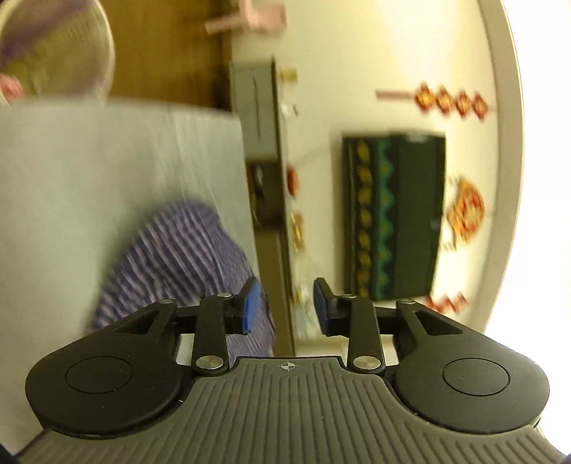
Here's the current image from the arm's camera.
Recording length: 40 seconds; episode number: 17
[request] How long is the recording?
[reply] 40 seconds
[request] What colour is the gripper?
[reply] Black
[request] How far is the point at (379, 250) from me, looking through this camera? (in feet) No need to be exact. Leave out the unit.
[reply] 7
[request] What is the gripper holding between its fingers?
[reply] Nothing, the fingers are apart
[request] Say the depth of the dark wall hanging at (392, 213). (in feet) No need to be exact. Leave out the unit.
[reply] 6
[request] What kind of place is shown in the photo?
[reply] An indoor room
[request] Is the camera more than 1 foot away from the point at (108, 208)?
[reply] no
